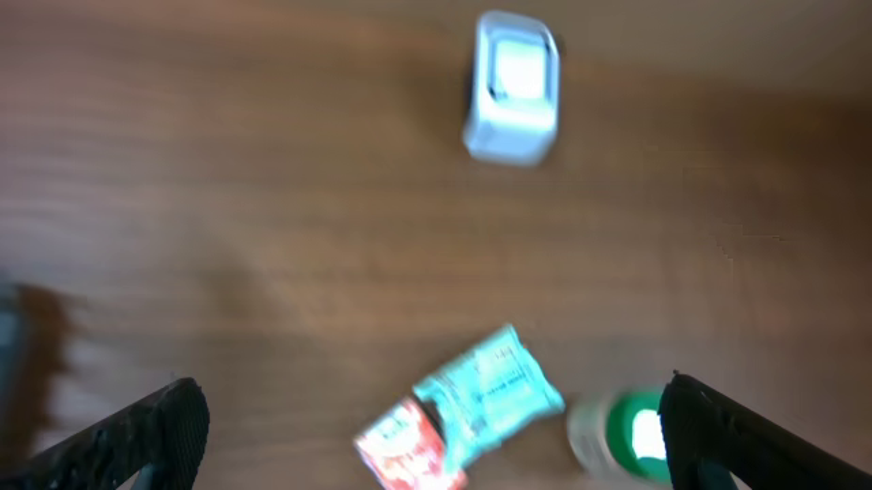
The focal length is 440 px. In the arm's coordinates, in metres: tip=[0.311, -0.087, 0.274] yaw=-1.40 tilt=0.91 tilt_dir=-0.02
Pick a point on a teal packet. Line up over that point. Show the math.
Teal packet: at (487, 392)
Going straight down, the gripper lands at: (346, 434)
Offset right in the picture ≈ 0.113 m
Offset up in the picture ≈ 0.034 m
Picture right, in the arm's axes = (cos(yaw), sin(yaw)) = (cos(-1.40), sin(-1.40)) = (0.170, -0.985)
Picture up, in the arm's axes = (-sin(yaw), cos(yaw)) = (0.985, 0.170)
Move = offset right × picture right + offset up × picture up = 0.113 × (0.170, -0.985) + 0.034 × (0.985, 0.170) = (0.053, -0.106) m
Goal = tip + move = (0.311, -0.087) + (0.053, -0.106) = (0.364, -0.193) m
Length of the move = √(0.053² + (-0.106)²) = 0.119 m
Lined up before the move (within 0.02 m)? 0.119 ≥ 0.02, so no
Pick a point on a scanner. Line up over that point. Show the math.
Scanner: at (514, 89)
Going straight down, the gripper lands at: (346, 434)
Offset right in the picture ≈ 0.134 m
Offset up in the picture ≈ 0.328 m
Picture right, in the arm's axes = (cos(yaw), sin(yaw)) = (cos(-1.40), sin(-1.40)) = (0.170, -0.985)
Picture up, in the arm's axes = (-sin(yaw), cos(yaw)) = (0.985, 0.170)
Move = offset right × picture right + offset up × picture up = 0.134 × (0.170, -0.985) + 0.328 × (0.985, 0.170) = (0.346, -0.076) m
Goal = tip + move = (0.311, -0.087) + (0.346, -0.076) = (0.657, -0.163) m
Length of the move = √(0.346² + (-0.076)²) = 0.354 m
Lined up before the move (within 0.02 m)? 0.354 ≥ 0.02, so no
